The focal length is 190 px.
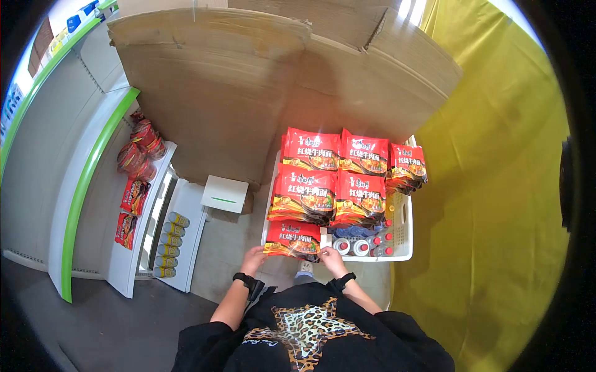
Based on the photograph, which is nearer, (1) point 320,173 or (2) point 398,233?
(1) point 320,173

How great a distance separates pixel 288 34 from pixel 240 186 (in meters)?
0.973

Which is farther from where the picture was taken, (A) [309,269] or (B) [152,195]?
(A) [309,269]

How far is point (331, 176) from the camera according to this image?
0.538 metres

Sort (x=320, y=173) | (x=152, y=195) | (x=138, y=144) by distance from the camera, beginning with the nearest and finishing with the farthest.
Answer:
(x=320, y=173), (x=138, y=144), (x=152, y=195)

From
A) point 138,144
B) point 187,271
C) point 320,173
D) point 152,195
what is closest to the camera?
point 320,173

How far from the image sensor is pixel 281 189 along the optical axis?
1.719ft

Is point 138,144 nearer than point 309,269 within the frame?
Yes

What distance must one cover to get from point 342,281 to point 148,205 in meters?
0.870

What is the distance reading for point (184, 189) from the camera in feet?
4.456

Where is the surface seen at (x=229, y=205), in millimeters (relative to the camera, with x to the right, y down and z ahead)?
(-345, 139, 1156)

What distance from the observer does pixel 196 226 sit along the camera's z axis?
4.114 feet

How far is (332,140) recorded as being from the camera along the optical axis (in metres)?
0.576

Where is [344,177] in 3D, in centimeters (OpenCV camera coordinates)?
(16.9, -1.7, 52.5)

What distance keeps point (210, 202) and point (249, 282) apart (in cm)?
81.4

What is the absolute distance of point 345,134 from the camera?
0.580 meters

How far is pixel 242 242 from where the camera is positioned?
52.70 inches

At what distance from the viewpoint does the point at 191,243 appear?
120.6 centimetres

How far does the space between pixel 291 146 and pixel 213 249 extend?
104.7 cm

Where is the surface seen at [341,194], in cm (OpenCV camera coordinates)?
(15.6, 3.0, 50.9)

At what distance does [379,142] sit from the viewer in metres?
0.568

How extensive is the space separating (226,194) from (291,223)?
666 mm

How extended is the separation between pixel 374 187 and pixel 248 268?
43.3cm
